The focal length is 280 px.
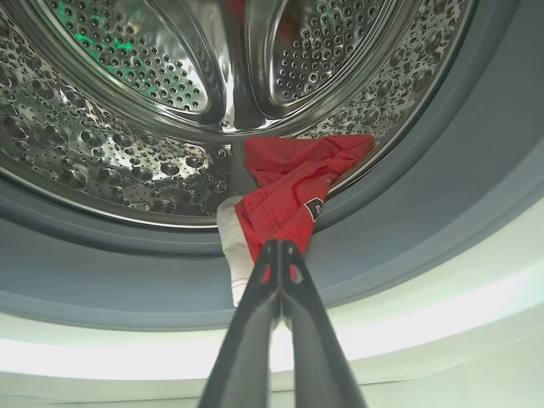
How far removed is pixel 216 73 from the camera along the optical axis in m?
0.402

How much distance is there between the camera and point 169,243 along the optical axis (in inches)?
8.44

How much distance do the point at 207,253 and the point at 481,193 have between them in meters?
0.181

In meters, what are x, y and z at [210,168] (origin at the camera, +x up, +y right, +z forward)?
(0.053, -0.091, 0.412)

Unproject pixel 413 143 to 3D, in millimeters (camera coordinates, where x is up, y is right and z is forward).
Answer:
(34, 80, 155)

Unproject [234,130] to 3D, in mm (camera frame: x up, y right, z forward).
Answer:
(121, -62, 459)

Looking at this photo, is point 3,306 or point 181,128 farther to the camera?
point 181,128

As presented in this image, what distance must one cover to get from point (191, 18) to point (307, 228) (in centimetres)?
32.0

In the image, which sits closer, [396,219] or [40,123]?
[396,219]

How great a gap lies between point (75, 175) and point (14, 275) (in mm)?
199

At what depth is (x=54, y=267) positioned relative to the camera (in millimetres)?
166

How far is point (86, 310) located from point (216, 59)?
351 millimetres

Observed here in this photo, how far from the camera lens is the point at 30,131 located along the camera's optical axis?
297mm

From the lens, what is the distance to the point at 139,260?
19.9 cm

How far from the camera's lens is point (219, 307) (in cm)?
18.5

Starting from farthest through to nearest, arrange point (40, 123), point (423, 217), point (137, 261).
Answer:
point (40, 123) → point (137, 261) → point (423, 217)

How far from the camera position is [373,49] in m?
0.364

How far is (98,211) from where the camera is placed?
0.684ft

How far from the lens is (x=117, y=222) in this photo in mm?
213

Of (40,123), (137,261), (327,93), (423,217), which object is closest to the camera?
(423,217)

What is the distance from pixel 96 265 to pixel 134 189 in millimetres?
183

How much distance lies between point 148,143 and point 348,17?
322 millimetres
